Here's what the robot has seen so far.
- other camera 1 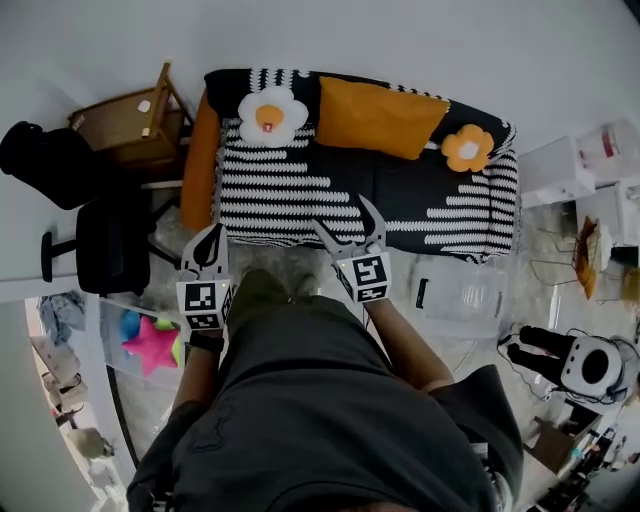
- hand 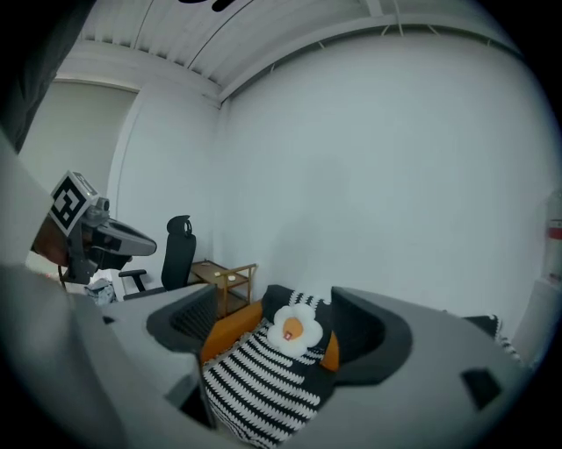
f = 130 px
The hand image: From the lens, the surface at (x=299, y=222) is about 85.0 centimetres away.
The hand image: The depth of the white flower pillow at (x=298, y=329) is 64.3 centimetres.
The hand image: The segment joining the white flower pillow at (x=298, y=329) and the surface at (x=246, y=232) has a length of 82.3 centimetres.
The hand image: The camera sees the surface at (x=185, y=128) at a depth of 116.2 centimetres.
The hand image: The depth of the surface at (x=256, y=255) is 106.4 centimetres.
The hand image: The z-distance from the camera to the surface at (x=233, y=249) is 125.0 centimetres.
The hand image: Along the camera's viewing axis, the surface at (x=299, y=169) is 86.1 centimetres out.
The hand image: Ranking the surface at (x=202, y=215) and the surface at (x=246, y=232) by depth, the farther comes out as the surface at (x=202, y=215).
